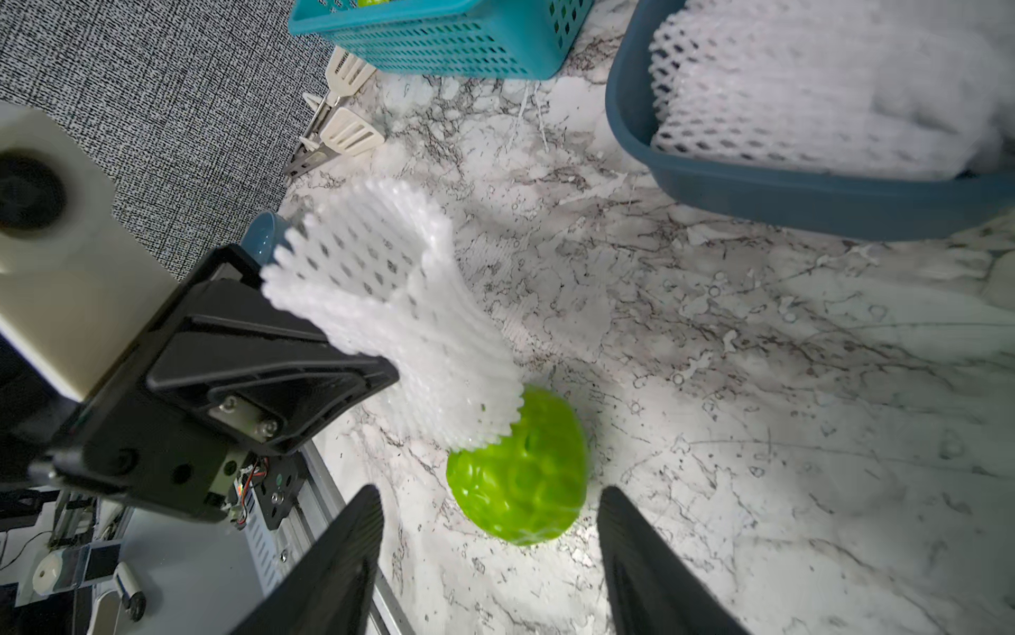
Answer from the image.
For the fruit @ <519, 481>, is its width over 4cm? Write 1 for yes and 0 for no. 1
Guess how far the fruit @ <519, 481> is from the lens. 16.1cm
